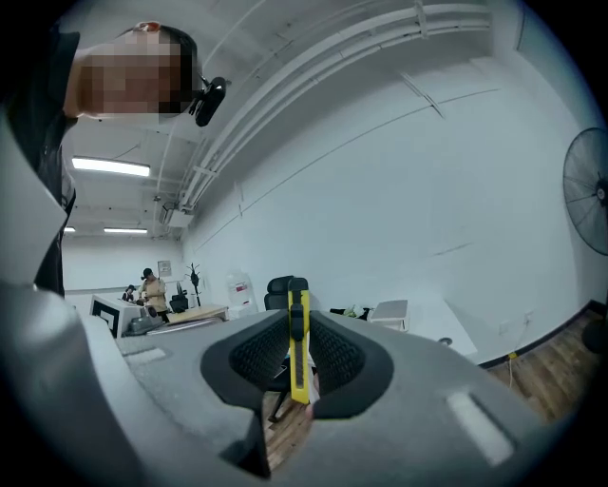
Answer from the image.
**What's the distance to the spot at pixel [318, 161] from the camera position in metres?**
Roughly 1.27 meters.

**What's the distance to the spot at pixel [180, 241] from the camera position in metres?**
Roughly 4.37 meters.

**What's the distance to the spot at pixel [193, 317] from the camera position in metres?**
Roughly 1.80 meters.

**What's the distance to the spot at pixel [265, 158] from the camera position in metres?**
Roughly 1.69 meters.

